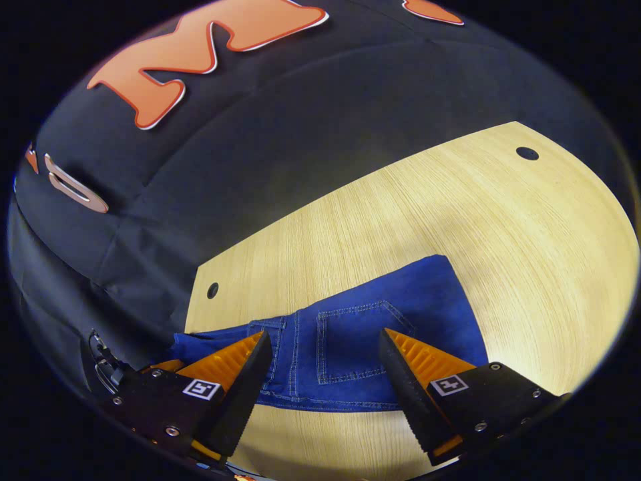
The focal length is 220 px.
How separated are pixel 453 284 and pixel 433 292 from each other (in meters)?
0.028

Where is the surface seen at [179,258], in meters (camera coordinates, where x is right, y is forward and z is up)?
(-0.486, 0.621, -0.068)

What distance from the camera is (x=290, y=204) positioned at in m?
0.520

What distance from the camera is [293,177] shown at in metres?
0.443

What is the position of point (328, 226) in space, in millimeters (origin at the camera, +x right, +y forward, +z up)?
(18, 453, 35)

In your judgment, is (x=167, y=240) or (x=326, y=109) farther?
(x=167, y=240)

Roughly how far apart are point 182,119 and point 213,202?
9.51 inches

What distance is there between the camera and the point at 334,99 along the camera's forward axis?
0.937 ft

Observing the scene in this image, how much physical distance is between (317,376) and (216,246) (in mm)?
538

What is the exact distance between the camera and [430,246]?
0.309m

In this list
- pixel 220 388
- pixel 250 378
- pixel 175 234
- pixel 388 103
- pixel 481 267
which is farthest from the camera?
pixel 175 234

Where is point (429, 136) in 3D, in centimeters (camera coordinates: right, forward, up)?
(24.5, 38.4, 26.6)

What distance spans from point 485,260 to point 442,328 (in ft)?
0.478

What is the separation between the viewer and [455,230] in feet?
0.978

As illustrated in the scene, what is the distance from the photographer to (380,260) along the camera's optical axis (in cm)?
34.5

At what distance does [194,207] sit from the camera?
0.447 m

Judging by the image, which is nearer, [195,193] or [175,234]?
[195,193]

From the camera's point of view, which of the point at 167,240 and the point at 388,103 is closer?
the point at 388,103

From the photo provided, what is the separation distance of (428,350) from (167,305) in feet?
3.064

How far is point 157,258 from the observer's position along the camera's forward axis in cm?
57.5

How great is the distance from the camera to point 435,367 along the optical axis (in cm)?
8.2

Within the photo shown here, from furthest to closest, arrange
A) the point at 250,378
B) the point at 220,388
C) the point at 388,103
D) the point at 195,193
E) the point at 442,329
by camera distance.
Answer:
the point at 195,193, the point at 388,103, the point at 442,329, the point at 250,378, the point at 220,388

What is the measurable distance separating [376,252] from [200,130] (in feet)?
1.286
